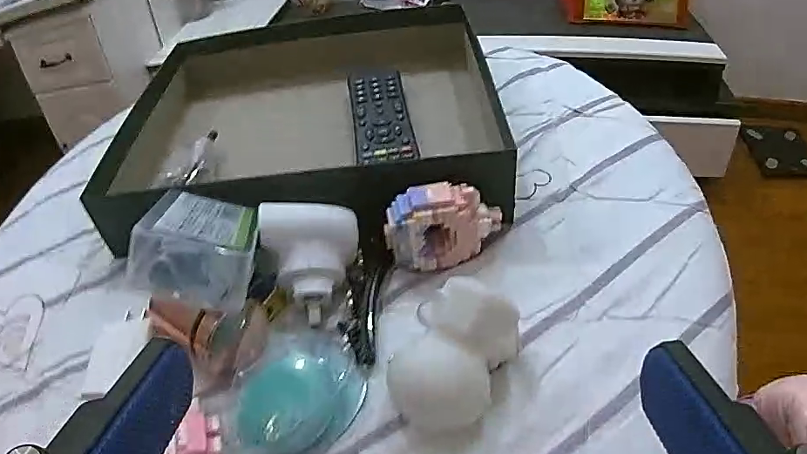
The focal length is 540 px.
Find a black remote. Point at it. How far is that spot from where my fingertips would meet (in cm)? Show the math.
Where the fingertips would meet: pixel (417, 342), depth ~ 12.9 cm
Black remote: pixel (376, 94), depth ~ 42.9 cm
Forward = object depth - fingertip depth = 42.9 - 12.9 = 30.0 cm
Right of the fingertips ~ -3.0 cm
Down from the fingertips ~ -11.7 cm
Total distance = sqrt(forward**2 + right**2 + down**2) = sqrt(30.0**2 + (-3.0)**2 + (-11.7)**2) = 32.3 cm
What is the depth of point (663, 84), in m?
1.205
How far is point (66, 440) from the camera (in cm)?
6.7
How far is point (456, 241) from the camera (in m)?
0.298
